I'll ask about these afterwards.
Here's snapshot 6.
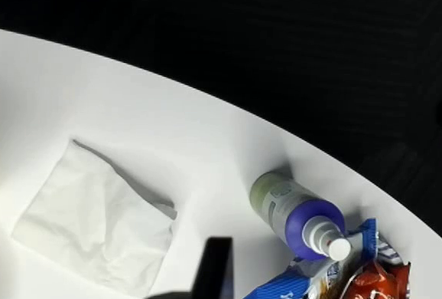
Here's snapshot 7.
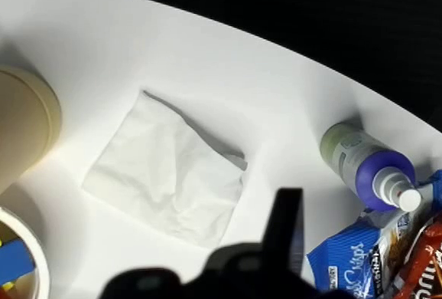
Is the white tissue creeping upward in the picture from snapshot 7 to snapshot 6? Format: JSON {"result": "no"}
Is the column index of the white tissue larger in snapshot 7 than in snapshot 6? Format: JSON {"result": "yes"}
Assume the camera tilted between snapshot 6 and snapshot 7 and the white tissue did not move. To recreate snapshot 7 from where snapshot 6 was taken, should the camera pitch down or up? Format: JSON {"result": "down"}
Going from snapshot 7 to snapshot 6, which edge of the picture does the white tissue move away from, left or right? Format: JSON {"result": "right"}
